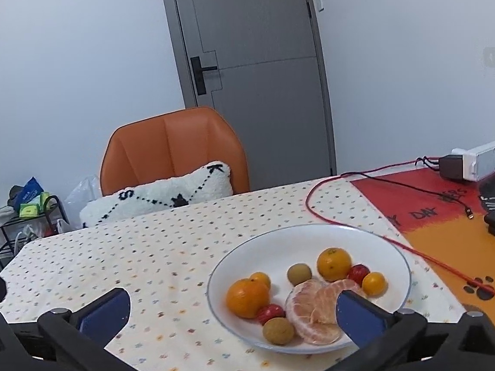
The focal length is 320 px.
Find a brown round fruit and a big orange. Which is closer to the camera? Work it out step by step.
Brown round fruit: at (279, 331), depth: about 26.5 cm
Big orange: at (247, 297), depth: about 30.1 cm
Compare the depths: 26.5 < 30.1
Closer: brown round fruit
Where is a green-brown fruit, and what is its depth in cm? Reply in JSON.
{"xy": [299, 274], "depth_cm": 34.1}
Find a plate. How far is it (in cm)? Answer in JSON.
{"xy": [391, 253], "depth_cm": 31.7}
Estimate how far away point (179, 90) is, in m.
1.829
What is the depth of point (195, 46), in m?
1.717
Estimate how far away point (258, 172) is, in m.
2.062
